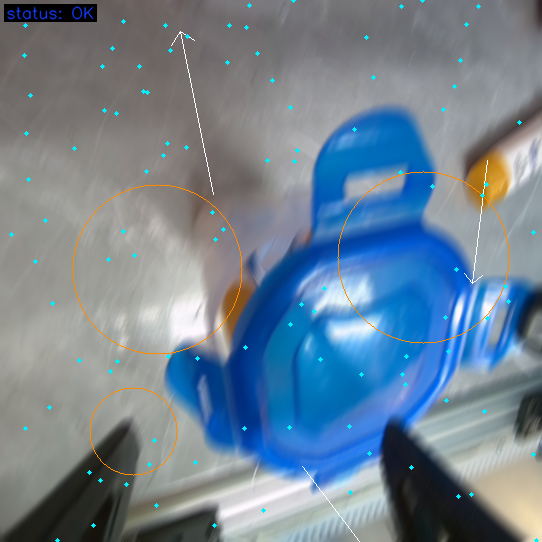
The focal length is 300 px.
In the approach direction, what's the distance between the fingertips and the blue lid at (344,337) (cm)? 0.6 centimetres from the fingertips.
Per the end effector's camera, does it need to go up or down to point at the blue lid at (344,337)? In the picture, up.
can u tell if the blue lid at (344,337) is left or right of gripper Right, judging by the image.
